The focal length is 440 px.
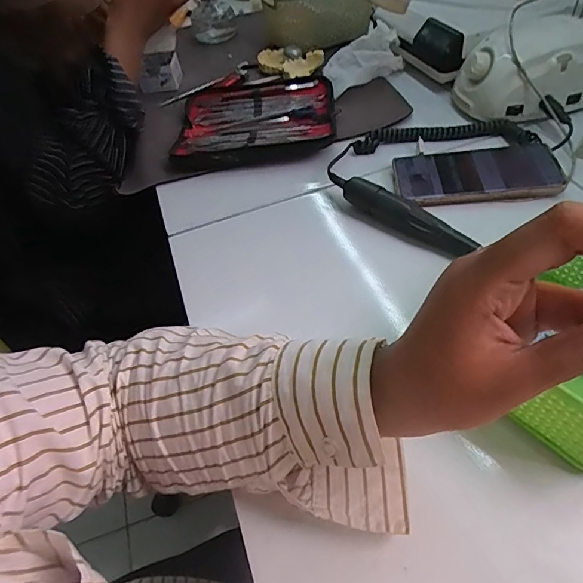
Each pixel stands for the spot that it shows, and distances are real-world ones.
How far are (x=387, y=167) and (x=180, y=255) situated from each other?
24.8 centimetres

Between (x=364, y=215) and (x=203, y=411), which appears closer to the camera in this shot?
(x=203, y=411)

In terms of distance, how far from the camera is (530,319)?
0.613ft

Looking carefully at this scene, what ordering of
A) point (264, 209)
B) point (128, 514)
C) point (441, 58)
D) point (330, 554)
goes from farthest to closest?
point (128, 514) → point (441, 58) → point (264, 209) → point (330, 554)

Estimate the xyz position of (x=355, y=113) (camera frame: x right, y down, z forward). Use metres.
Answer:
(0.081, -0.225, 0.567)

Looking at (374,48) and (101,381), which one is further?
(374,48)

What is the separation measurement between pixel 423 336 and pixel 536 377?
4.6 cm

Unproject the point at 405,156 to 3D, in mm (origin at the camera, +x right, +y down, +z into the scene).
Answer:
(125, -147, 484)

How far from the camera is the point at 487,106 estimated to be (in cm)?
50.4

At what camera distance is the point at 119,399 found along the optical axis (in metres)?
0.281

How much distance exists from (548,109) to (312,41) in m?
0.383

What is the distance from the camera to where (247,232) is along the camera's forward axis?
20.02 inches

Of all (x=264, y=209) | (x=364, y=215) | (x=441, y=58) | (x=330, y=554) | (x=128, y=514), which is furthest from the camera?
(x=128, y=514)

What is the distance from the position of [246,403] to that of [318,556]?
10.3 centimetres

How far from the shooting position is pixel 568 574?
0.232 metres

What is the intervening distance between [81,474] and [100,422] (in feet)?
0.096

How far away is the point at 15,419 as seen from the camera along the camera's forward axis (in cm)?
22.5

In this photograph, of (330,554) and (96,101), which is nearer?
(330,554)

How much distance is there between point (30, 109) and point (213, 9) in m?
0.419

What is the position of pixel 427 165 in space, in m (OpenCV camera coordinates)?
(0.143, -0.133, 0.466)

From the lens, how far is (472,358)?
172 millimetres

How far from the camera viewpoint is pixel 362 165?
0.505 m

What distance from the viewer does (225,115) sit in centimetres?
58.5
